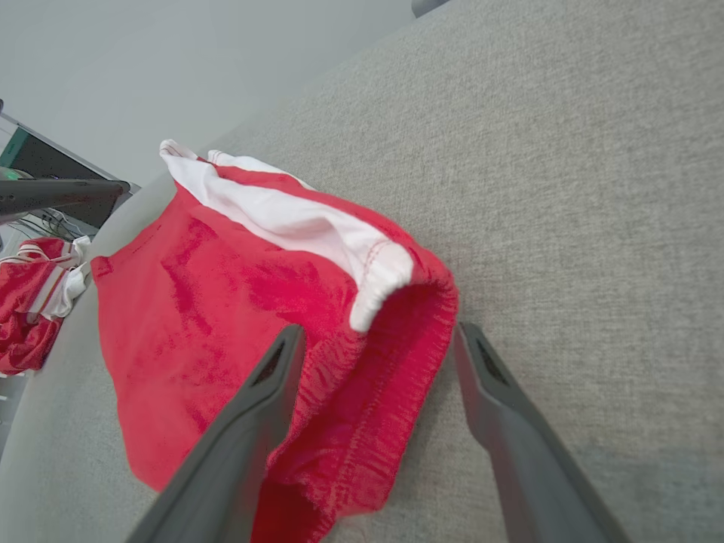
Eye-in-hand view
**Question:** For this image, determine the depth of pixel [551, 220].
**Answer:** 4.9 inches

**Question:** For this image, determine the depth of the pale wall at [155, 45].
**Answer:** 26.8 inches

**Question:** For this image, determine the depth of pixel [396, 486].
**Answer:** 4.6 inches

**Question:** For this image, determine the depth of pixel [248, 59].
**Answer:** 26.5 inches

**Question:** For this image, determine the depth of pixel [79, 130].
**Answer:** 36.1 inches

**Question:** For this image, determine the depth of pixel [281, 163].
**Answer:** 10.5 inches

